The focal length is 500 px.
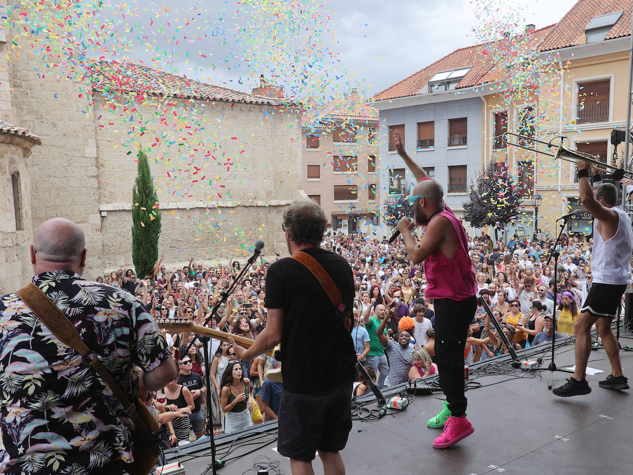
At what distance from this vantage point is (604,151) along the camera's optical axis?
19663mm

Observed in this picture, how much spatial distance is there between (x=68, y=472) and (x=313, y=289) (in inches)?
43.0

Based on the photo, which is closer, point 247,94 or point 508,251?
point 508,251

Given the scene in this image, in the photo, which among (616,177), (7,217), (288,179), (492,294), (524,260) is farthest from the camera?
(288,179)

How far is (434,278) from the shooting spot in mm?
3033

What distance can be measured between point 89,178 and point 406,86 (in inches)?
693

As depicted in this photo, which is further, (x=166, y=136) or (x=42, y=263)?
(x=166, y=136)

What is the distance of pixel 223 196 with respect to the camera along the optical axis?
18518mm

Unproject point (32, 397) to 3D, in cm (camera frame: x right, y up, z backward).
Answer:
(-90, -50, -160)

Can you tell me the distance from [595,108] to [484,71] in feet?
19.5

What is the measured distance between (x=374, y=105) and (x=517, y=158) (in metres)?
8.77

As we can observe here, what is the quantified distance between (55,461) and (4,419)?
215 millimetres

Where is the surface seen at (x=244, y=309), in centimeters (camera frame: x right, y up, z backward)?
(-123, -122, -857)

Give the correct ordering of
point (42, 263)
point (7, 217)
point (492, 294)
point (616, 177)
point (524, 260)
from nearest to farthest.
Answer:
point (42, 263), point (616, 177), point (492, 294), point (7, 217), point (524, 260)

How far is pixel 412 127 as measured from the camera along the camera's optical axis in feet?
85.8

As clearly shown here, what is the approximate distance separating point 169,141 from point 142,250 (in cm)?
419

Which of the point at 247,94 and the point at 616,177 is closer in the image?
the point at 616,177

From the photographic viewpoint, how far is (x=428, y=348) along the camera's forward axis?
576cm

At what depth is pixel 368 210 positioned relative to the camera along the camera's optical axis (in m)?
34.7

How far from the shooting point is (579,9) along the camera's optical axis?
2090 centimetres

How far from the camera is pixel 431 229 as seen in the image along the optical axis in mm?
2912

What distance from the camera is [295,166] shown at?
787 inches

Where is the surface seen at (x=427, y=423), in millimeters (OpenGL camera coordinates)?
(745, -1249, -3374)
